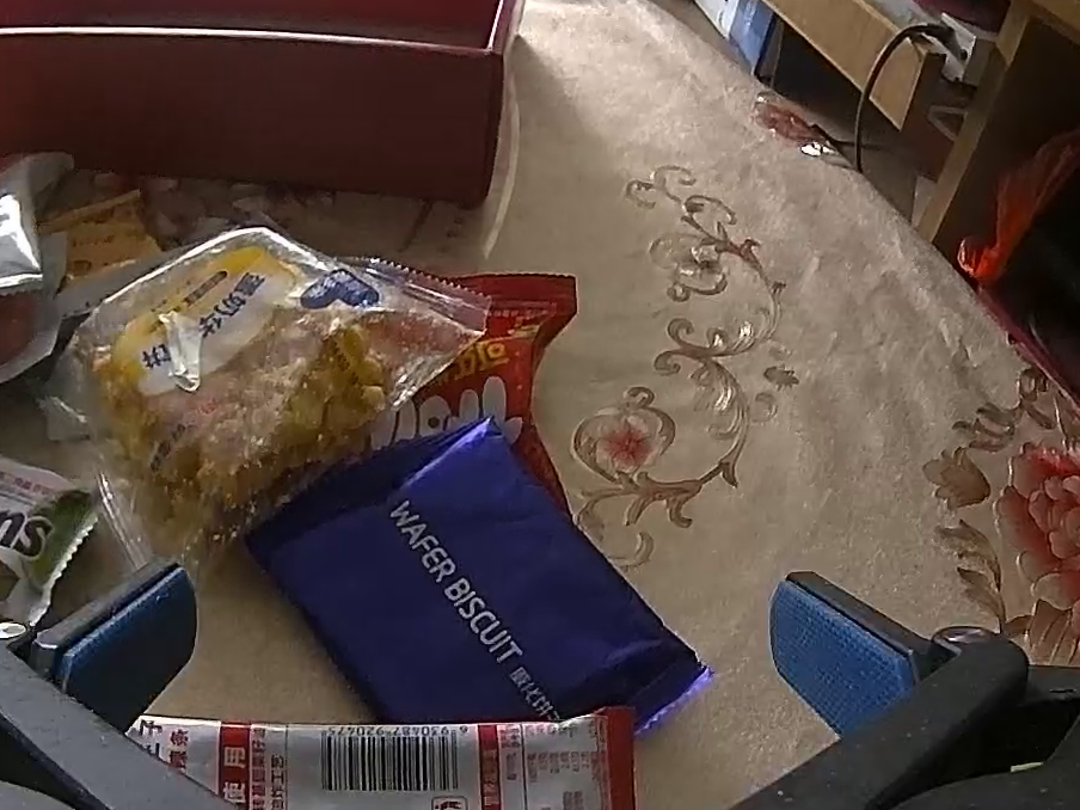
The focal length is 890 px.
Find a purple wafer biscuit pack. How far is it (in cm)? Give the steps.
Location: (480, 583)
Endpoints: (363, 703), (574, 523)
Span in pixels = sqrt((574 - 363)^2 + (703 - 523)^2) = 277 px
Physical span: about 7.0 cm
Distance = focal length * physical span / span in pixels = 890 * 7.0 / 277 = 22.5 cm
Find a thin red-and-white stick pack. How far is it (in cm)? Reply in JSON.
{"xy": [397, 768], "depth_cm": 18.2}
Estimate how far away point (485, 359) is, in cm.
25.7
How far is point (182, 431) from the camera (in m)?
0.216
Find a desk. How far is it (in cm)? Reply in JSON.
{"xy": [731, 237], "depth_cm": 35.1}
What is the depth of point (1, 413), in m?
0.256
